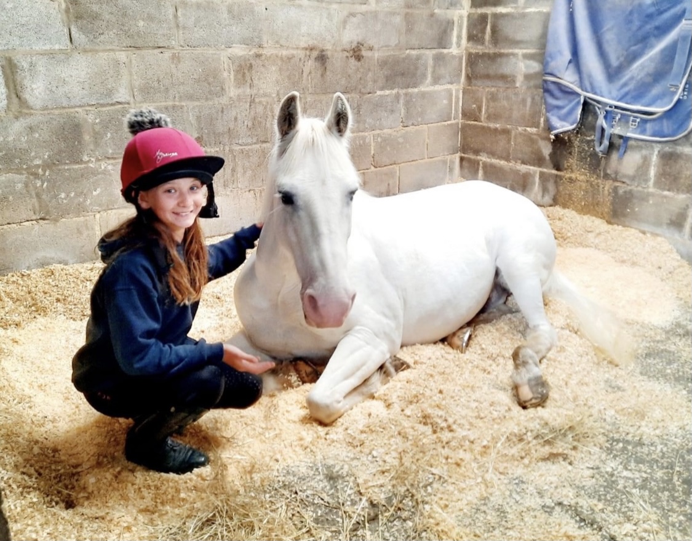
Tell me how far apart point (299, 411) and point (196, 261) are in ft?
2.30

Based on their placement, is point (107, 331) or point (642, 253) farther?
point (642, 253)

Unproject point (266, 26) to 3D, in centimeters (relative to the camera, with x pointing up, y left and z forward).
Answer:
(156, 51, 348)

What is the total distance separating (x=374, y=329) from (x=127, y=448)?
97 centimetres

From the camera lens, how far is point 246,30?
3.41 m

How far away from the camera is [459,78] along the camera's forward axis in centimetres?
472

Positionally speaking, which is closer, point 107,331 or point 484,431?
point 107,331

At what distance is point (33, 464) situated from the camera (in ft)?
5.49

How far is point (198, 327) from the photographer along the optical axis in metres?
2.69

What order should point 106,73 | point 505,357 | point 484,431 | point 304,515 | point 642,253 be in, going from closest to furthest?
1. point 304,515
2. point 484,431
3. point 505,357
4. point 106,73
5. point 642,253

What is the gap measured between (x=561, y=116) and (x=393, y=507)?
3.36m

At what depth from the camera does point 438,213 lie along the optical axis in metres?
2.54

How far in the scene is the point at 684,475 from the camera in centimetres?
173

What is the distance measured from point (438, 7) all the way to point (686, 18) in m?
1.79

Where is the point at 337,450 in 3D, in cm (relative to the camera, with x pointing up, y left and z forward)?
(-60, 3, 180)

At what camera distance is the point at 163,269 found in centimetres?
151

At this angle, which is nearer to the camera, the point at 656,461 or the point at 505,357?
the point at 656,461

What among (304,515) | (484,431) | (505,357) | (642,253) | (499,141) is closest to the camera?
(304,515)

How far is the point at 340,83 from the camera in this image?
394 cm

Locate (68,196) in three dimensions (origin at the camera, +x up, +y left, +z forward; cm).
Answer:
(42, 157, 309)

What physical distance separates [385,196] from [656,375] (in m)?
2.65

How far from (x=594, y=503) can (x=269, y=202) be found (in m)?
1.36

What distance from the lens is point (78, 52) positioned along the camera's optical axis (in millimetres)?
2910
